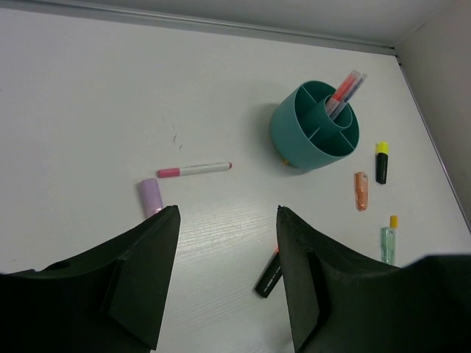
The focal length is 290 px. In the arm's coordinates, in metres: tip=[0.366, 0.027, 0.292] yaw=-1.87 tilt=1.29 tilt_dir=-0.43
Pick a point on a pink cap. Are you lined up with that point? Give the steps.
Pink cap: at (172, 172)
Going straight down, the gripper lands at: (147, 264)
Error right in the picture ~ 0.021 m
Error up in the picture ~ 0.135 m
Picture right, in the arm's axes = (cos(yaw), sin(yaw)) = (cos(-1.87), sin(-1.87)) = (-0.295, -0.956)
Picture up, in the arm's axes = (-sin(yaw), cos(yaw)) = (0.956, -0.295)
Move = error right * picture right + error up * picture up = 0.021 * (-0.295, -0.956) + 0.135 * (0.956, -0.295) = (0.123, -0.060) m
Target = tip + move = (0.366, 0.027) + (0.123, -0.060) = (0.489, -0.033) m
Distance to move = sqrt(0.123**2 + (-0.060)**2) = 0.137 m
Lined up (within 0.02 m)? 0.137 >= 0.02, so no
